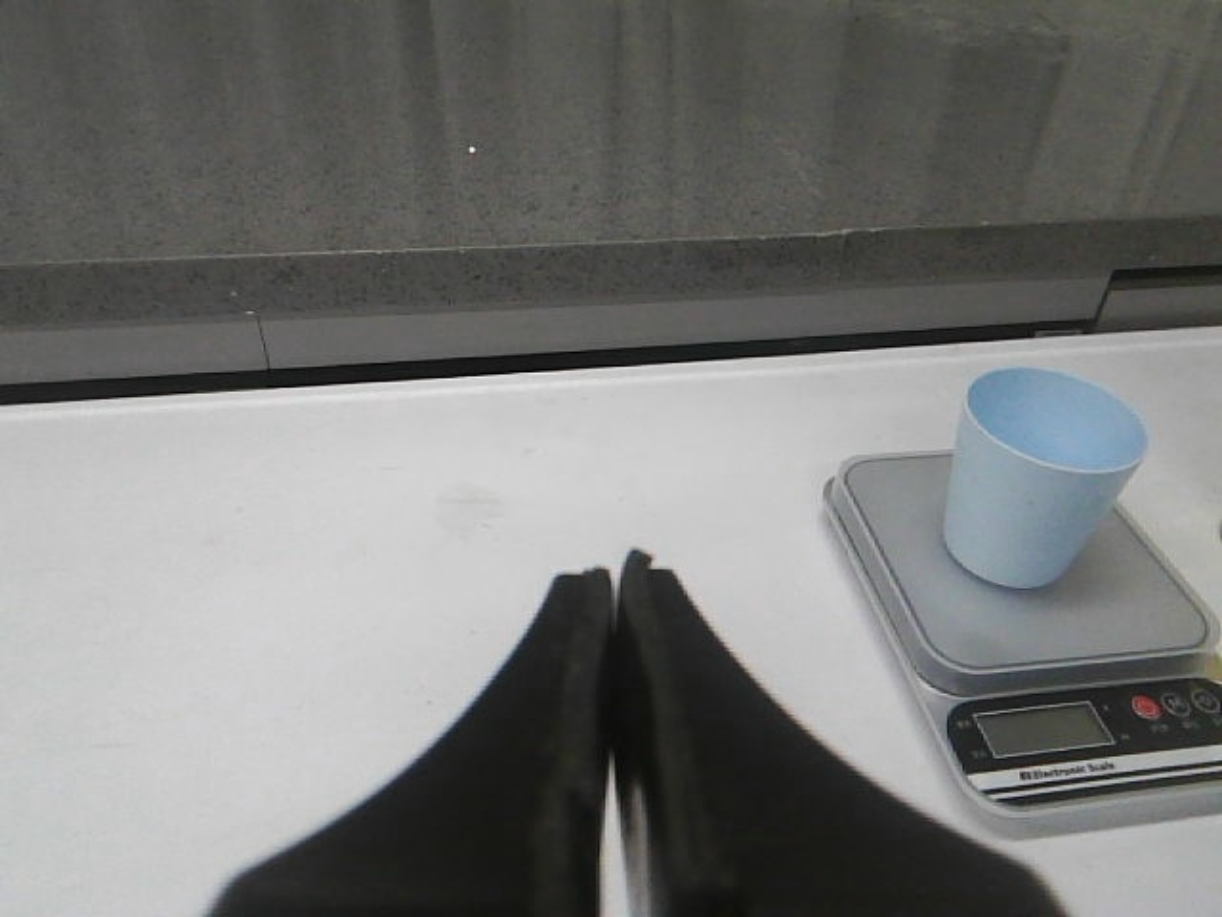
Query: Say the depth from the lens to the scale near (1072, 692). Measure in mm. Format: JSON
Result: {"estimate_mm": 412}
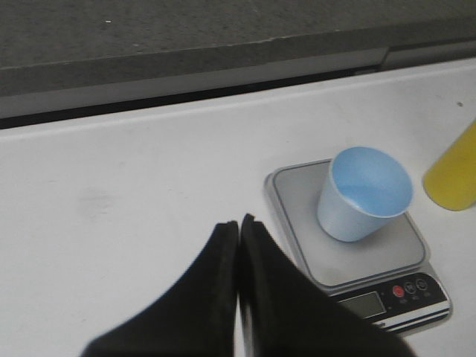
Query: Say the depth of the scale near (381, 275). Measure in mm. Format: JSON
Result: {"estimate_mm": 367}
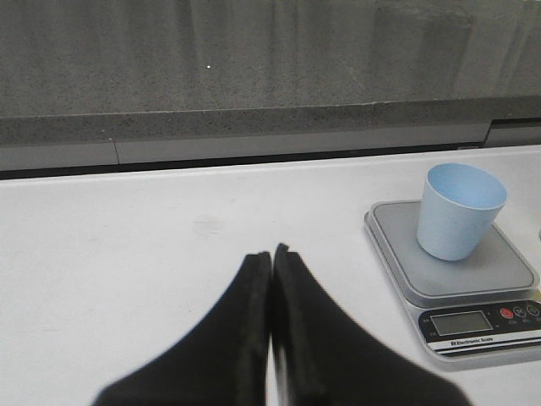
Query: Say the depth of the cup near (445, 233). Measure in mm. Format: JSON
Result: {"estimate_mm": 412}
